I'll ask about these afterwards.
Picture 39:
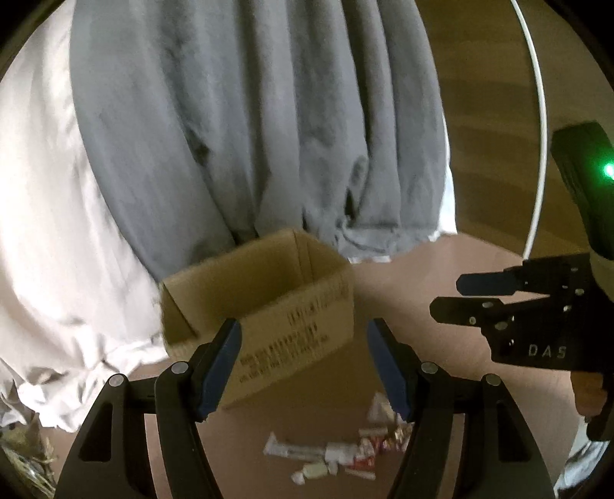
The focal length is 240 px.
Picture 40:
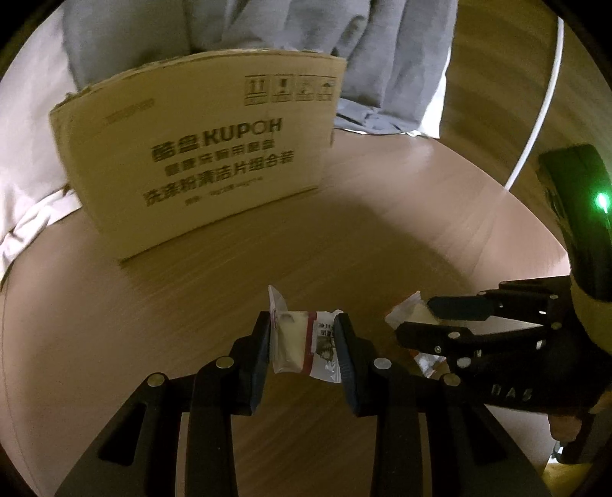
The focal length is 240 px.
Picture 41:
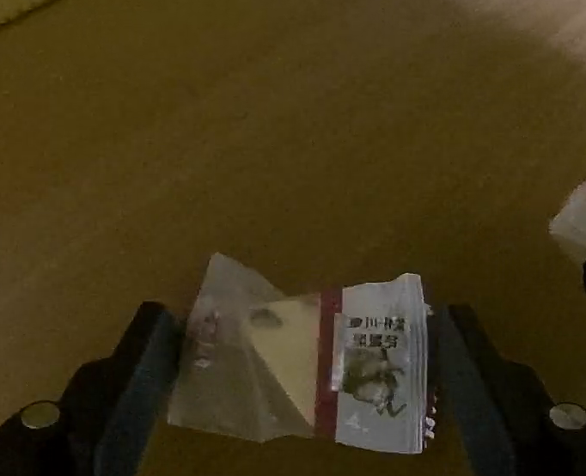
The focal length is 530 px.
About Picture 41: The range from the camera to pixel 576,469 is 64 mm.
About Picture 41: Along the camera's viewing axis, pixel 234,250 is 139 mm out.
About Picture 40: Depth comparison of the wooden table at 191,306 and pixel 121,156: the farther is the wooden table at 191,306.
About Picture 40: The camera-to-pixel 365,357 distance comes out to 82 mm.
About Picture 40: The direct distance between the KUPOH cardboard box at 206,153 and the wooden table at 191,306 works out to 112 mm.
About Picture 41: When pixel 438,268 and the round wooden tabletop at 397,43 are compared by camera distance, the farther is the round wooden tabletop at 397,43.
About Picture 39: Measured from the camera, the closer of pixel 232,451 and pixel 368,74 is pixel 232,451.
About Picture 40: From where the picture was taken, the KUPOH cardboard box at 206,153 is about 150 mm away.
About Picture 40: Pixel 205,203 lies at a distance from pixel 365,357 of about 170 mm.
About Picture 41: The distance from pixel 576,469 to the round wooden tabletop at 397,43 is 157 mm.
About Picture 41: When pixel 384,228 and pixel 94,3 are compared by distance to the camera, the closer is pixel 384,228.
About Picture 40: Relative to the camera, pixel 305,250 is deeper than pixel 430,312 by 35 mm.
